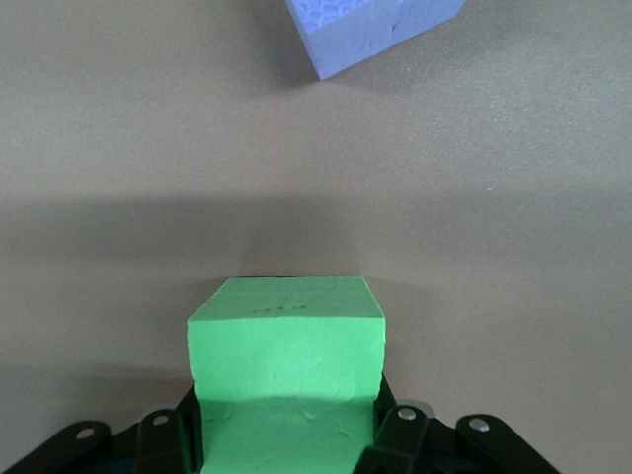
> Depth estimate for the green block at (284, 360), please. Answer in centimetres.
The green block at (284, 360) lies at roughly 11.5cm from the camera.
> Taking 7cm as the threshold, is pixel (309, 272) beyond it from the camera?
Yes
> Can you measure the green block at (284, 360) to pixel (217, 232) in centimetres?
The 3D distance between the green block at (284, 360) and pixel (217, 232) comes to 8.3cm.
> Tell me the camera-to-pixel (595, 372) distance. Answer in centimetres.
Pixel (595, 372) is at a depth of 17.6cm.
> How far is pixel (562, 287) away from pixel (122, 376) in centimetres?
Measured in 3D, the distance from pixel (562, 287) to pixel (122, 376) is 21.7cm.
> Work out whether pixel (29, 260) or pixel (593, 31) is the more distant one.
Between pixel (29, 260) and pixel (593, 31), the object deeper in the scene is pixel (29, 260).
